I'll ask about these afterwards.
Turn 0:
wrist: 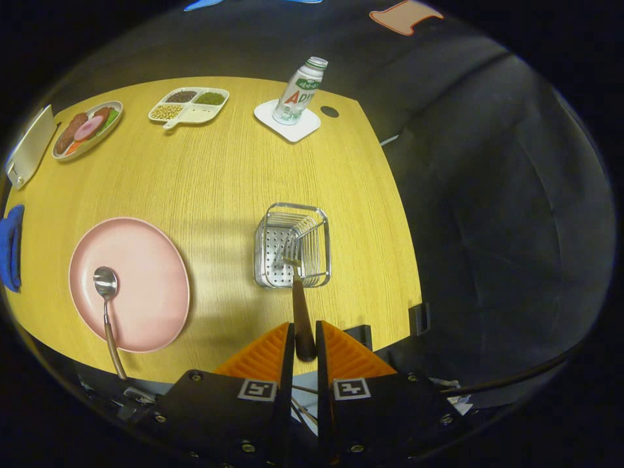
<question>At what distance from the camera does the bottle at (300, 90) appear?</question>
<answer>approx. 31.3 cm</answer>
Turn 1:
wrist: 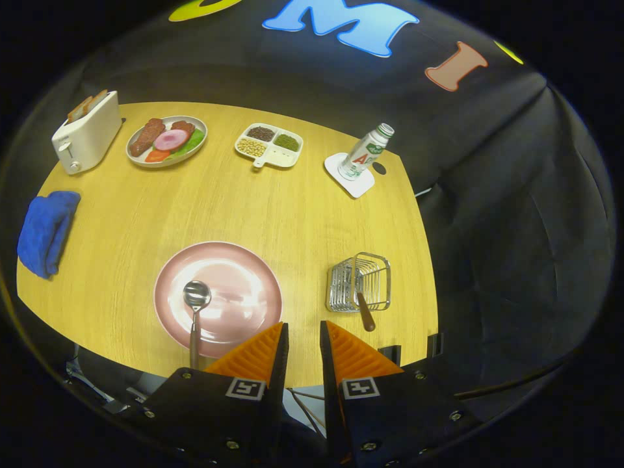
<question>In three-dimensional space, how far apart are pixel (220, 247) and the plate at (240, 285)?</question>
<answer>approx. 7.8 cm</answer>
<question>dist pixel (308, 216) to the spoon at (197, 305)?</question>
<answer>approx. 30.1 cm</answer>
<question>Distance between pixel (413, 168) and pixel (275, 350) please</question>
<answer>approx. 94.2 cm</answer>
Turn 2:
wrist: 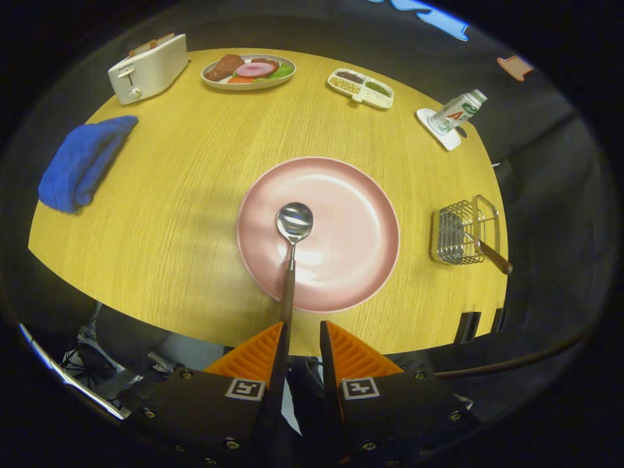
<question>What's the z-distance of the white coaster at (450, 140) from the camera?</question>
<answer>approx. 41.6 cm</answer>
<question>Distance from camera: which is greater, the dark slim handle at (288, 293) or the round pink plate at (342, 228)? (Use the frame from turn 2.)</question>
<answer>the round pink plate</answer>
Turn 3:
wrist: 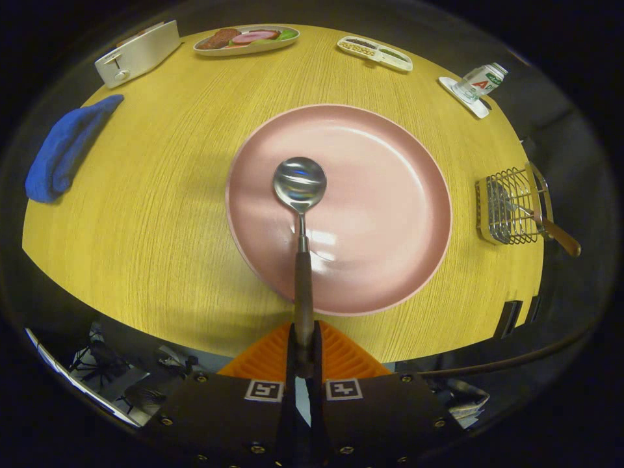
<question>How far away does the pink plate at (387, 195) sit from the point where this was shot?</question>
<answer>approx. 19.1 cm</answer>
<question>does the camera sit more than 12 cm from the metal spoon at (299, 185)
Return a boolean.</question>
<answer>true</answer>
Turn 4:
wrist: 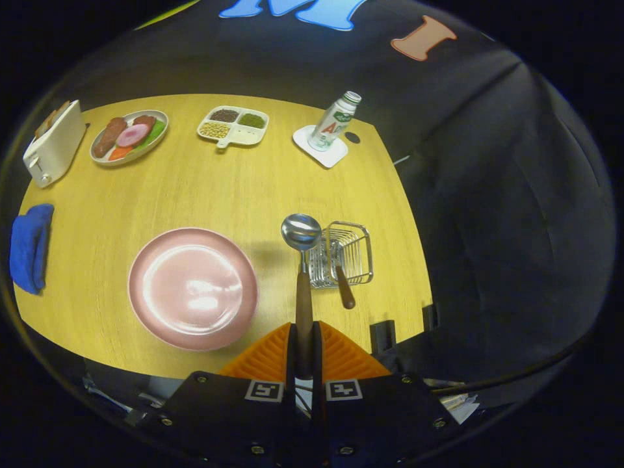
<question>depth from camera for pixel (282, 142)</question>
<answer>approx. 48.3 cm</answer>
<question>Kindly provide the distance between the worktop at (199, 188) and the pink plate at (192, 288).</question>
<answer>approx. 21.0 cm</answer>
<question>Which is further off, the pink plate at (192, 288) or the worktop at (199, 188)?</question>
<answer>the worktop</answer>
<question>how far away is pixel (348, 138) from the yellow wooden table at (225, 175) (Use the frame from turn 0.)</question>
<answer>approx. 35.1 cm</answer>
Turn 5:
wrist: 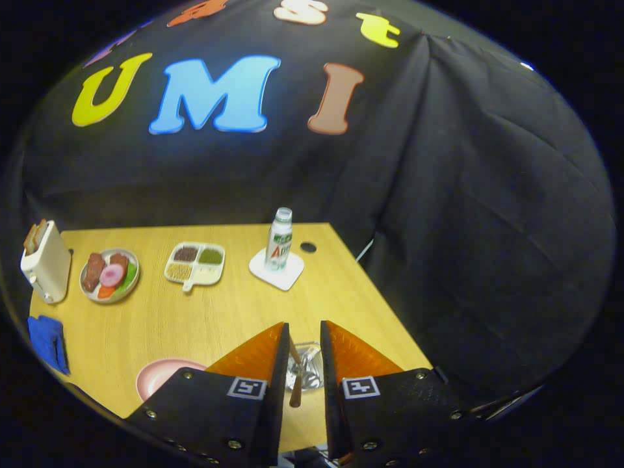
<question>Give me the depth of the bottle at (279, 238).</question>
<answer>approx. 49.6 cm</answer>
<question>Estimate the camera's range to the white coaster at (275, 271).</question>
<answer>approx. 56.8 cm</answer>
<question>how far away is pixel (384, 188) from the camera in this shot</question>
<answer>approx. 79.1 cm</answer>
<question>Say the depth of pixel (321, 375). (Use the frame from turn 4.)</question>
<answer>approx. 7.4 cm</answer>
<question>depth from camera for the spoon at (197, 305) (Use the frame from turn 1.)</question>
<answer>approx. 26.8 cm</answer>
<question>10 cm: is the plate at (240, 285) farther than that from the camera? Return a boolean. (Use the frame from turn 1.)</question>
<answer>true</answer>
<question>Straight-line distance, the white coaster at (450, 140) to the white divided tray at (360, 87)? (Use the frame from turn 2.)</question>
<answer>approx. 28.4 cm</answer>
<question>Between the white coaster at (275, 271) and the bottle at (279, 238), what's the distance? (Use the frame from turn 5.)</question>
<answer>approx. 13.0 cm</answer>
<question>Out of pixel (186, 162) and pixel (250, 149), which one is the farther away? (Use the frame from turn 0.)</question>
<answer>pixel (250, 149)</answer>
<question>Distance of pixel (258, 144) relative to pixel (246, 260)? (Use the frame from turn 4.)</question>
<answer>approx. 32.7 cm</answer>
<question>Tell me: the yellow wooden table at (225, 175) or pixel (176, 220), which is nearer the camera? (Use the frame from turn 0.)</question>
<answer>pixel (176, 220)</answer>
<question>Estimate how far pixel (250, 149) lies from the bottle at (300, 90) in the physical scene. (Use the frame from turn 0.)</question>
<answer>approx. 17.1 cm</answer>
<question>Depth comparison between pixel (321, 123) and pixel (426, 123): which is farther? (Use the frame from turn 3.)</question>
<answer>pixel (426, 123)</answer>
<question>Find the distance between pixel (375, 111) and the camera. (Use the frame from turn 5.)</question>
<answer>approx. 59.6 cm</answer>
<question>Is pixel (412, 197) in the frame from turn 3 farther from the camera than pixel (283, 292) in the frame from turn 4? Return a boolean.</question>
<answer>false</answer>
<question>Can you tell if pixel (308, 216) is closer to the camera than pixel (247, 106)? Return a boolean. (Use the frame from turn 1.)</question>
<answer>true</answer>
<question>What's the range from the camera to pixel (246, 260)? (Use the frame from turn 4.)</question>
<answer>approx. 30.9 cm</answer>
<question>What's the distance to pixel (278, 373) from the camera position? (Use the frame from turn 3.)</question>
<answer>approx. 7.5 cm</answer>
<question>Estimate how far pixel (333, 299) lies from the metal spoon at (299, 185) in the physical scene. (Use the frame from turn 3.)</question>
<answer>approx. 10.9 cm</answer>
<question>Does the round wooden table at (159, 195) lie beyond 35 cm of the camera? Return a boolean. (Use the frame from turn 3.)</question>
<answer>false</answer>
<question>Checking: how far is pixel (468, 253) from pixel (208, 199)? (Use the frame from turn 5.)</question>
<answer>approx. 89.6 cm</answer>
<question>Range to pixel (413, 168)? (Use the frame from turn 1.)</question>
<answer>approx. 80.5 cm</answer>
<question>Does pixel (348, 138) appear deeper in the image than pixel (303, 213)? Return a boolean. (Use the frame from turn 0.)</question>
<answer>true</answer>
